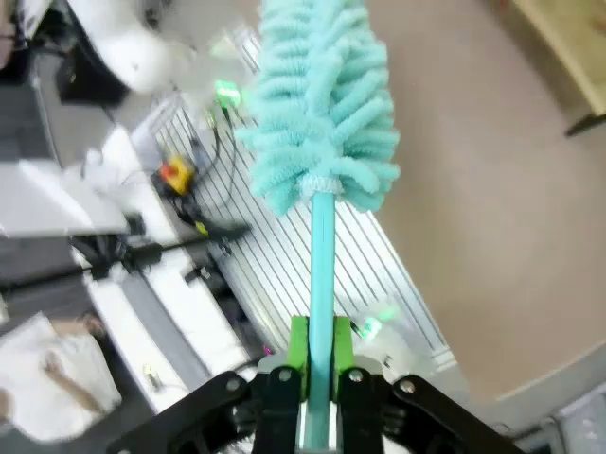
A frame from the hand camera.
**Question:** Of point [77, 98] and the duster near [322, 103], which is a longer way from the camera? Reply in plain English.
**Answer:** My answer is point [77, 98].

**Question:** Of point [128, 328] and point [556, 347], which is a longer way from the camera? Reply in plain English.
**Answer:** My answer is point [128, 328].

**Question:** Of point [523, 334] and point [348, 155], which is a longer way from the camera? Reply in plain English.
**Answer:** My answer is point [523, 334].

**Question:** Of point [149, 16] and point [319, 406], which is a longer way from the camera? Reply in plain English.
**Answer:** My answer is point [149, 16].

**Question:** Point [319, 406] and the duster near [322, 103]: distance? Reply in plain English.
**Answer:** Just about 4.6 inches.

